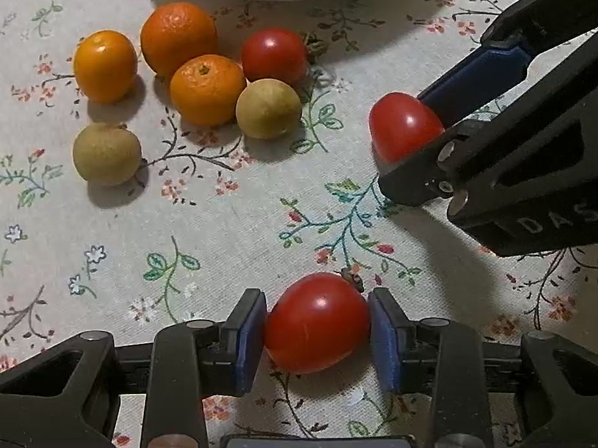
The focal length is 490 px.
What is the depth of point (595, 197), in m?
0.07
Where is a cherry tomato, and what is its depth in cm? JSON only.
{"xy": [272, 52], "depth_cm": 19.7}
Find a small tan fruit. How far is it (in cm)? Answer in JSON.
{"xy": [268, 105], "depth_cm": 18.6}
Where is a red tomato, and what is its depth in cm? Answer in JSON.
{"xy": [315, 325], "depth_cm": 14.1}
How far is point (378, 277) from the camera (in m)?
0.17
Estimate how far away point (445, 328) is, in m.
0.11
